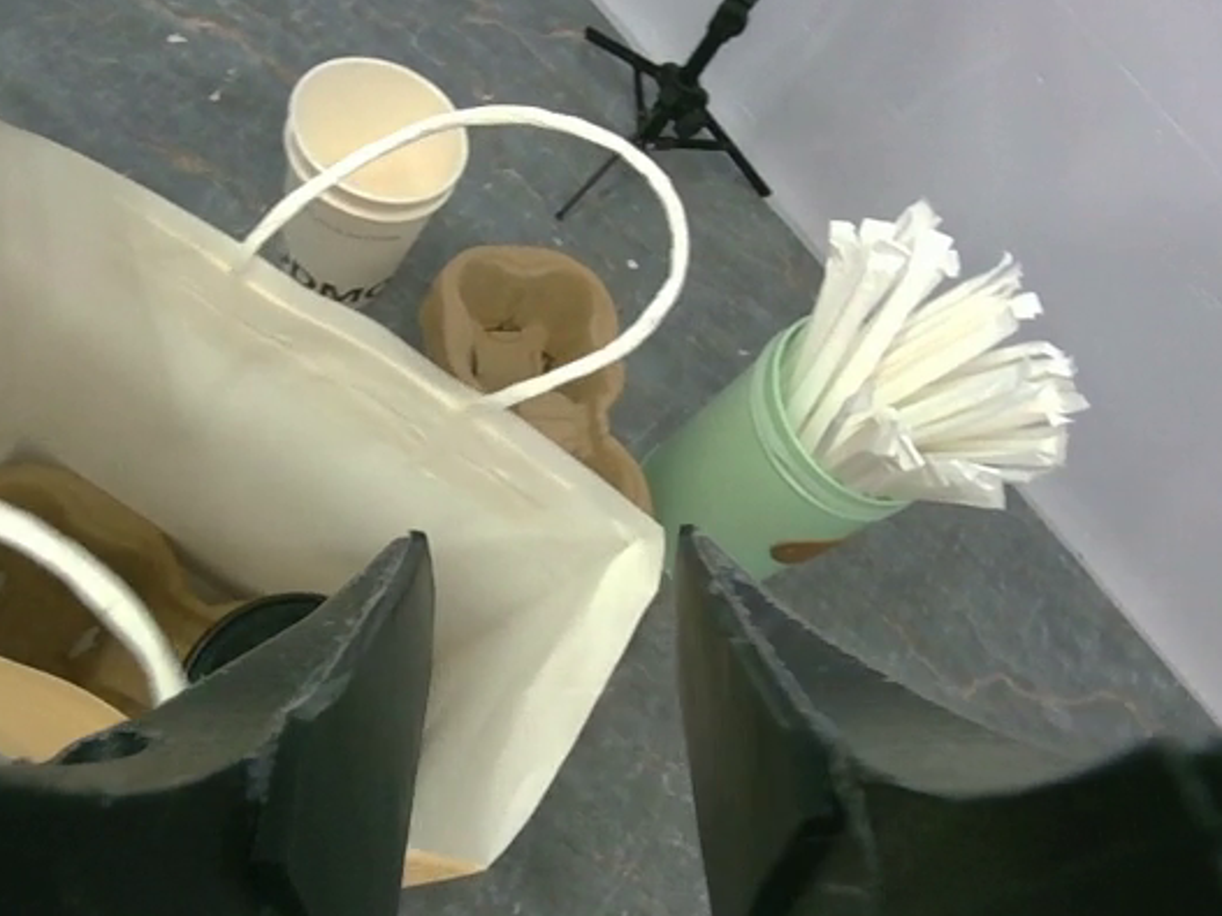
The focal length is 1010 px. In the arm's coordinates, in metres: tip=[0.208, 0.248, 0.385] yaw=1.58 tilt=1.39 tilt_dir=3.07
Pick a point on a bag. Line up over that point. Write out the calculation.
Bag: at (79, 337)
Spot straight below the gripper: (255, 837)
Offset right in the image ≈ -0.098 m
Offset up in the image ≈ 0.137 m
Image right, in the arm's axes = (cos(yaw), sin(yaw)) = (cos(1.58), sin(1.58)) = (-0.009, 1.000)
Image up, in the arm's axes = (-sin(yaw), cos(yaw)) = (-1.000, -0.009)
Move = offset right × image right + offset up × image up = -0.098 × (-0.009, 1.000) + 0.137 × (-1.000, -0.009) = (-0.136, -0.099) m
Target = tip + move = (0.208, 0.248) + (-0.136, -0.099) = (0.072, 0.149) m
Length of the move = √((-0.136)² + (-0.099)²) = 0.168 m
Lined up before the move (within 0.02 m)? 0.168 ≥ 0.02, so no
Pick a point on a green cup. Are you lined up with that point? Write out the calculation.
Green cup: at (743, 485)
Spot straight below the gripper: (255, 837)
Offset right in the image ≈ 0.210 m
Offset up in the image ≈ 0.167 m
Image right, in the arm's axes = (cos(yaw), sin(yaw)) = (cos(1.58), sin(1.58)) = (-0.009, 1.000)
Image up, in the arm's axes = (-sin(yaw), cos(yaw)) = (-1.000, -0.009)
Move = offset right × image right + offset up × image up = 0.210 × (-0.009, 1.000) + 0.167 × (-1.000, -0.009) = (-0.169, 0.208) m
Target = tip + move = (0.208, 0.248) + (-0.169, 0.208) = (0.039, 0.456) m
Length of the move = √((-0.169)² + 0.208²) = 0.268 m
Lined up (within 0.02 m)? 0.268 ≥ 0.02, so no
